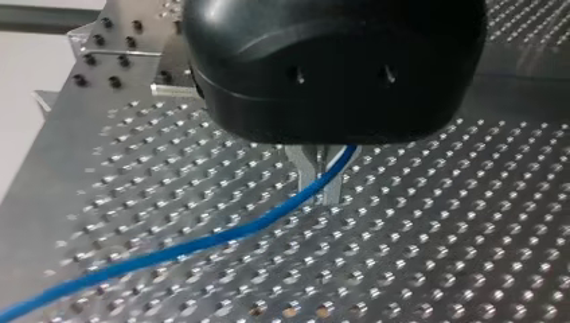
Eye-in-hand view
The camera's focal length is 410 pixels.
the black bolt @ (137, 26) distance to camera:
40.5 cm
